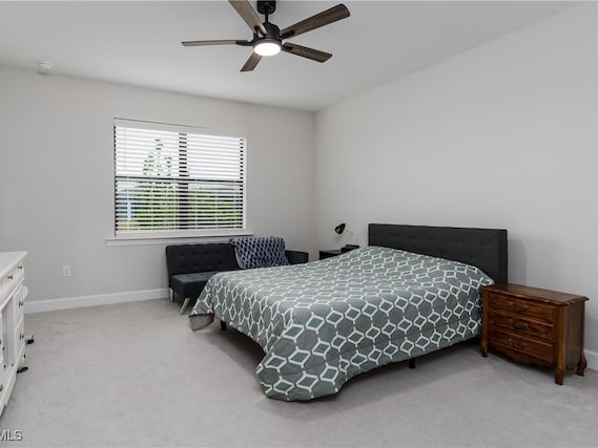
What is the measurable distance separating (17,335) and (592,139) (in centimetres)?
420

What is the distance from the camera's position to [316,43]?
11.3 ft

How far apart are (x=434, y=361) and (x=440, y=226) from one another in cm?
150

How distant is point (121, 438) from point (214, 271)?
9.75 ft

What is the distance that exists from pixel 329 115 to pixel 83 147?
10.7 ft

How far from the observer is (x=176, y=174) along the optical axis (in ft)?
16.1

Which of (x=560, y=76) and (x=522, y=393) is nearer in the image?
(x=522, y=393)

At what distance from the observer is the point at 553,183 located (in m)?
3.08

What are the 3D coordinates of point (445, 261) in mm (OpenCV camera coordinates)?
(1285, 334, 3409)

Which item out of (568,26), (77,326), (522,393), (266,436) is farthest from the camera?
(77,326)

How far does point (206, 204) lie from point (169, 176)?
0.61m

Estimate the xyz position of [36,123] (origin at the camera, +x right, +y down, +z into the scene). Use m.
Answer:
(-2.87, -1.10, 4.06)

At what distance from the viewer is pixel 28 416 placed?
206 centimetres

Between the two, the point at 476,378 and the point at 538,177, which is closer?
the point at 476,378

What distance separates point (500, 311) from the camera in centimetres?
297

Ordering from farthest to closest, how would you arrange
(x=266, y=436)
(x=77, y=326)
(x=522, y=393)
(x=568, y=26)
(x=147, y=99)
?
1. (x=147, y=99)
2. (x=77, y=326)
3. (x=568, y=26)
4. (x=522, y=393)
5. (x=266, y=436)

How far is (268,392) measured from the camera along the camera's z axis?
2296mm

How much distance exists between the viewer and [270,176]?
5594 millimetres

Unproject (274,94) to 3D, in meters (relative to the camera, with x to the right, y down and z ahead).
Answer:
(-0.32, -1.68, 4.94)

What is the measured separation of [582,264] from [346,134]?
3.16 meters

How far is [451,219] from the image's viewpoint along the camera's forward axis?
12.7ft

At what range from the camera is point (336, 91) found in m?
4.87

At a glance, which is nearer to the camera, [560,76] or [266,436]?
[266,436]
